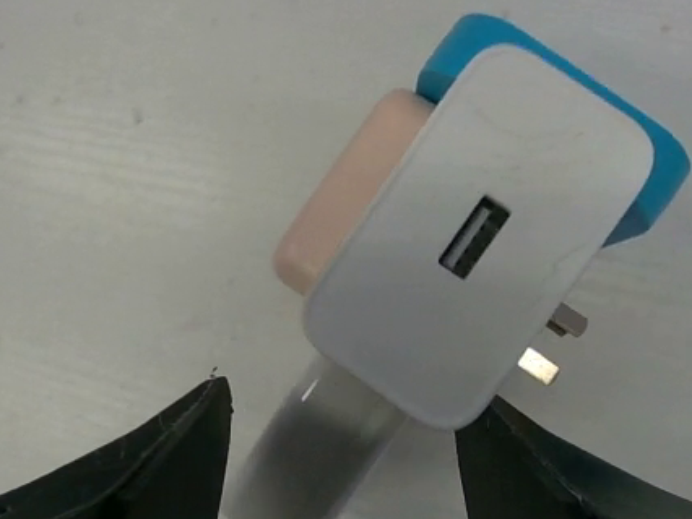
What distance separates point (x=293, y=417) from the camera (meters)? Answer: 0.16 m
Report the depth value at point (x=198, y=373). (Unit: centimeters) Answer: 22 cm
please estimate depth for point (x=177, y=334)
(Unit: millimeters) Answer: 217 mm
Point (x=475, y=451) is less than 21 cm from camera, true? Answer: Yes
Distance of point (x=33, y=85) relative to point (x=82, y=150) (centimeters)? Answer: 3 cm
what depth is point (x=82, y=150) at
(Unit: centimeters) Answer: 22 cm
